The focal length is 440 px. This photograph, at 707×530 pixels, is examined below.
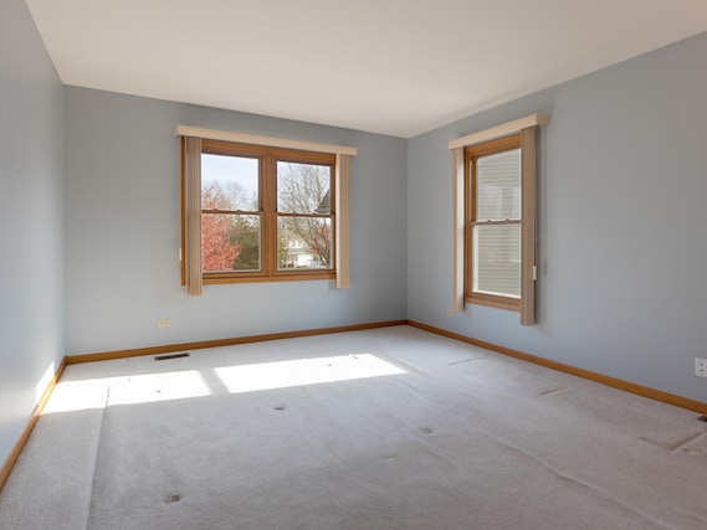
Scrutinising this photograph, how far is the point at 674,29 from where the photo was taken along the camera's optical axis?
9.46 ft

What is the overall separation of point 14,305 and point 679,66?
4492mm

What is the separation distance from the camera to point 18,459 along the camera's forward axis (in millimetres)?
2417

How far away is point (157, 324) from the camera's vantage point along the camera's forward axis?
4.67 metres

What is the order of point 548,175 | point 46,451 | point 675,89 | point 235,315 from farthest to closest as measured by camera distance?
point 235,315 > point 548,175 > point 675,89 > point 46,451

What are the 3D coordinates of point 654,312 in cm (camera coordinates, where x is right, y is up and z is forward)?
(225, -35, 324)

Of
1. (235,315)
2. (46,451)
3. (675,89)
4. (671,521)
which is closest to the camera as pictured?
(671,521)

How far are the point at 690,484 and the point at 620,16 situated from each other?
272 cm

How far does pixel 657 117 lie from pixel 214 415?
3804 millimetres

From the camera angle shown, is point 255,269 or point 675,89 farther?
point 255,269

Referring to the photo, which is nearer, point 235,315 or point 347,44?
point 347,44

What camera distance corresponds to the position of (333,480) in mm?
2175

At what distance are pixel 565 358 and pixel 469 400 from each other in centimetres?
126

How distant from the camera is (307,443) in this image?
258 cm

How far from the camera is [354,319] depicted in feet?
19.0

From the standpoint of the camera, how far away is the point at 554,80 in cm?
383

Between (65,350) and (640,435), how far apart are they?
4.74m

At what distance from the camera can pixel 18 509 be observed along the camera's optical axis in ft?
6.51

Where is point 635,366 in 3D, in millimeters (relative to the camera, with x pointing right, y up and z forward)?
(2184, -788, 3359)

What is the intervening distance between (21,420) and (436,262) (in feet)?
13.9

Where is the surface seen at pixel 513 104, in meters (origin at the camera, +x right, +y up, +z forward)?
(1.60, 1.59, 4.36)

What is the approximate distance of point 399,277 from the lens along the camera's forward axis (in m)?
6.08

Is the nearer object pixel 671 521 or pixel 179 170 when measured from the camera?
pixel 671 521
